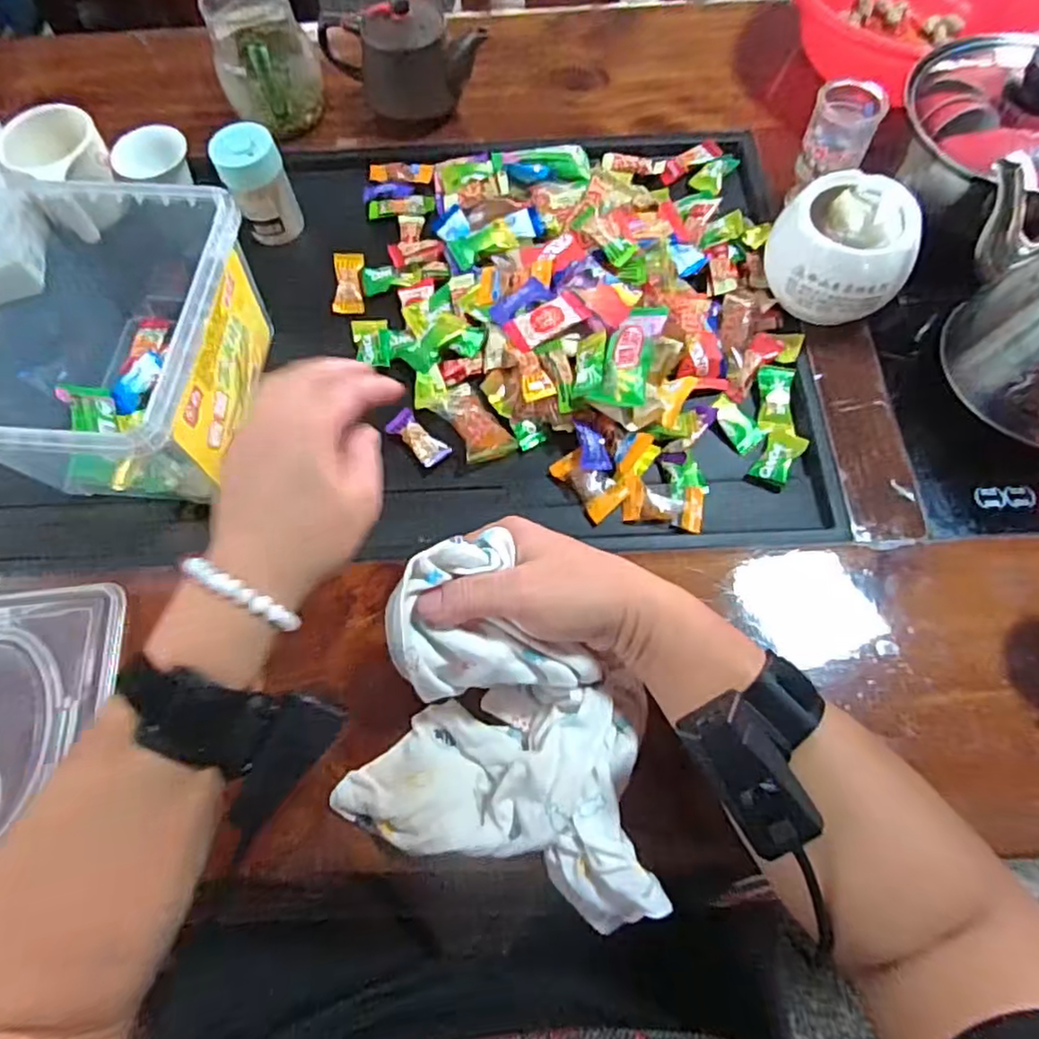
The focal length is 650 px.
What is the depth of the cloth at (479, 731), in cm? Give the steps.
Opposite edges: (418, 553), (668, 915)
Real size: about 23.1 cm
Apparent size = sqrt((668 - 418)^2 + (915 - 553)^2) = 440 px
Depth = focal length * real size / apparent size = 650 * 23.1 / 440 = 34.1 cm
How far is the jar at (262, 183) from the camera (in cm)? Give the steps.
Opposite edges: (229, 125), (288, 243)
Real size: about 10.8 cm
Apparent size = sqrt((288 - 229)^2 + (243 - 125)^2) = 132 px
Depth = focal length * real size / apparent size = 650 * 10.8 / 132 = 53.2 cm
